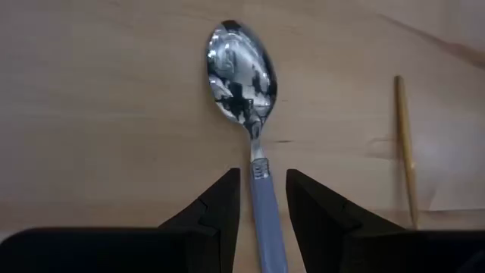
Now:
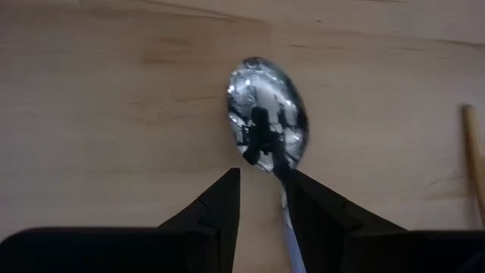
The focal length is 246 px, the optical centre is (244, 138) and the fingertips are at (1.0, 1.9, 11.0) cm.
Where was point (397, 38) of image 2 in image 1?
[349, 5]
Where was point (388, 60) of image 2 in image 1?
[341, 22]
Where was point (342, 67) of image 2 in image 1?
[303, 20]
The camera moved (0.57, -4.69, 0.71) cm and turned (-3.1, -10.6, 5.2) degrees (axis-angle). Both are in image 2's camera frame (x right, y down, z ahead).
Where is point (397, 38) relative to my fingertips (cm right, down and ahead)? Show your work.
Match in image 1: (349, 5)
Lens distortion: small
With the camera's turn undone = (349, 5) rotated by (3.1, 10.6, -5.2) degrees = (397, -40)
Shift in y = -40 - 38 = -78 px
Pixels from centre = -40 - 138 = -178 px
Depth = (focal length · move down - pixels from centre · move ahead) / shift = (246 · (-4.69) - (-178) · 0.71) / (-78) = (-1153.74 - (-126.38)) / (-78) = -1027.36 / (-78) = 13.2 cm
Right of the camera ≈ 8.4 cm
Down from the camera ≈ -5.4 cm
From the fingertips = (right, down, depth) - fingertips = (8.4, -5.4, 13.2) - (1.0, 1.9, 11.0) = (7.4, -7.3, 2.2) cm
Is that point where the fingertips would close? no
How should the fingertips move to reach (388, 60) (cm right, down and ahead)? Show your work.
Match in image 1: (341, 22)
Lens distortion: small
With the camera's turn undone = (341, 22) rotated by (3.1, 10.6, -5.2) degrees = (389, -19)
Shift in y = -19 - 60 = -79 px
Pixels from centre = -19 - 138 = -157 px
Depth = (focal length · move down - pixels from centre · move ahead) / shift = (246 · (-4.69) - (-157) · 0.71) / (-79) = (-1153.74 - (-111.47)) / (-79) = -1042.27 / (-79) = 13.2 cm
Right of the camera = (x - centre x) · depth / focal length = (388 - 244) · 13.2 / 246 = 7.7 cm
Down from the camera = (y - centre y) · depth / focal length = (60 - 138) · 13.2 / 246 = -4.2 cm
From the fingertips = (right, down, depth) - fingertips = (7.7, -4.2, 13.2) - (1.0, 1.9, 11.0) = (6.7, -6.1, 2.2) cm
Is that point where the fingertips would close? no
